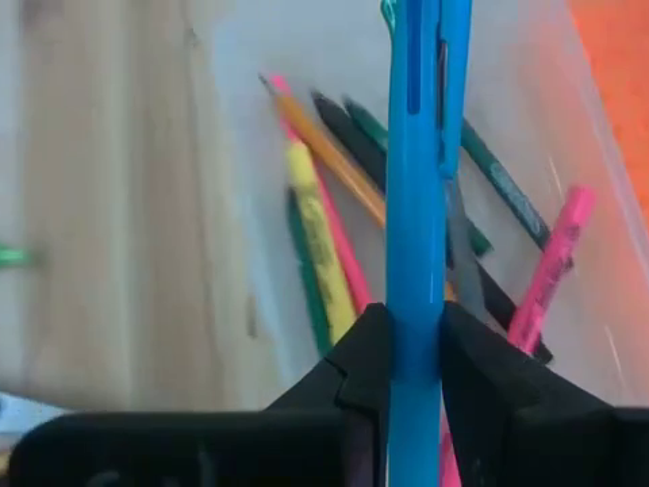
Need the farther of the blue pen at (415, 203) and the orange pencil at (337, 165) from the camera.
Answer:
The orange pencil is further away.
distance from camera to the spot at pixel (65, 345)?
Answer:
Somewhere near 189 mm.
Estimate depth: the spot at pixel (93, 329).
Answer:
Roughly 189 mm from the viewpoint.
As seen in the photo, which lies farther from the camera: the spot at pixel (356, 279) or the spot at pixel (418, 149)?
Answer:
My answer is the spot at pixel (356, 279).
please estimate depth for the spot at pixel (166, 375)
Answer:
Somewhere near 184 mm.
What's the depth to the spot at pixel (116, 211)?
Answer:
Its depth is about 197 mm.
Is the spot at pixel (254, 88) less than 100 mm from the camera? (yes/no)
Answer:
No
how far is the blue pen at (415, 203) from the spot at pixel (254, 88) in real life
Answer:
About 135 mm.
